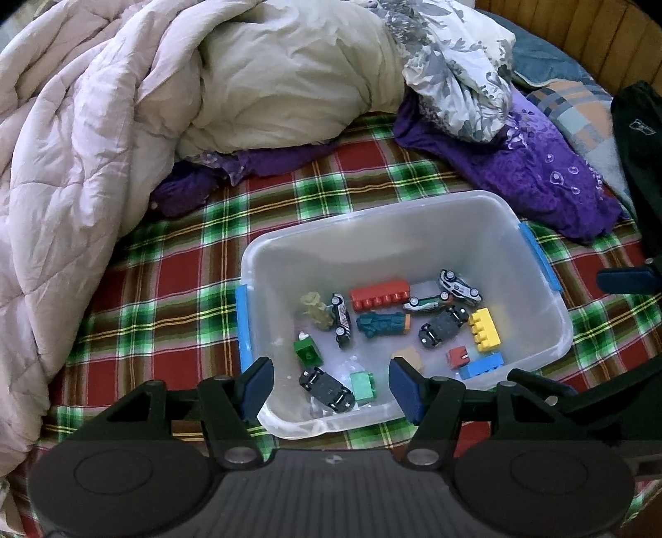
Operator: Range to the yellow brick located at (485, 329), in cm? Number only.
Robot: 33.6
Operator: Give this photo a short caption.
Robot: Toys in a plastic bin on plaid fabric
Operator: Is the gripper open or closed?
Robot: Open
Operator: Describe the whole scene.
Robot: A clear plastic bin with blue handles sits on a red and green plaid cloth, holding toy cars, colorful blocks and a few small figures. Rumpled pale bedding and purple fabric lie behind it. Black gripper parts show along the bottom of the view.
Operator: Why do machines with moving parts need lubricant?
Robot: Lubricant reduces friction and wear between parts that rub together.
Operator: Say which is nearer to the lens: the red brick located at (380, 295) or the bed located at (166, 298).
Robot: red brick
